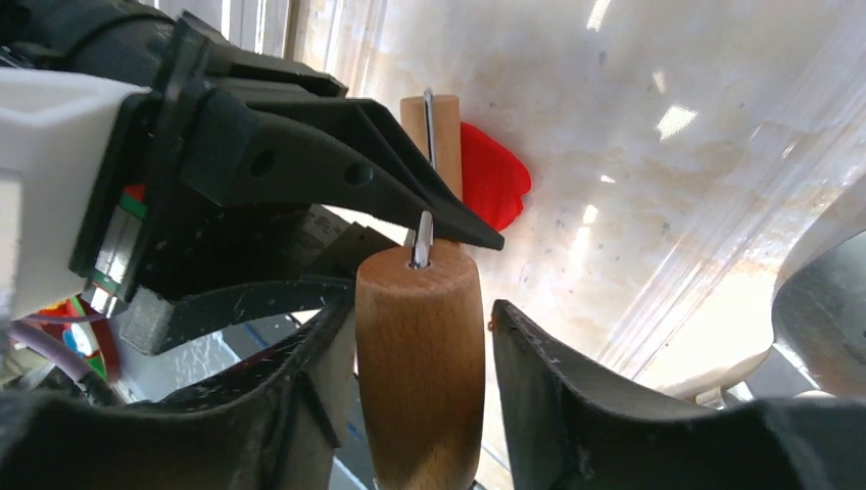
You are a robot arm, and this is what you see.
Q1. Consider two claims. First: the wooden handle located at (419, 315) is farther from the lens than the bright red clay dough. Second: the bright red clay dough is farther from the lens than the wooden handle. Which one is wrong, the first claim or the second claim?
A1. the first claim

Q2. If a loop walks image rows from top to bottom, which of the wooden handle or the bright red clay dough does it hit first?
A2. the bright red clay dough

